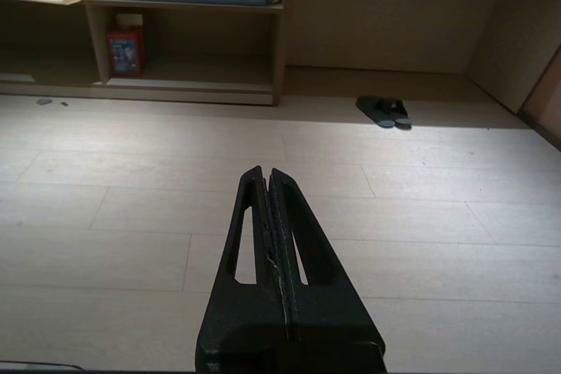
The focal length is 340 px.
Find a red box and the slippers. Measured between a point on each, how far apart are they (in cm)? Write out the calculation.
Red box: pixel (124, 50), depth ≈ 157.6 cm
Slippers: pixel (384, 110), depth ≈ 160.5 cm
Offset across the image ≈ 124.6 cm
Depth offset = 160.5 − 157.6 = 2.9 cm
Straight-line distance = √(offset across the image² + depth offset²) = √(124.6² + 2.9²) = 124.6 cm
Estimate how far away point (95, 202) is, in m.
1.073
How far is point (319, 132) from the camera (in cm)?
147.0
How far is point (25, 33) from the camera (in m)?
1.883
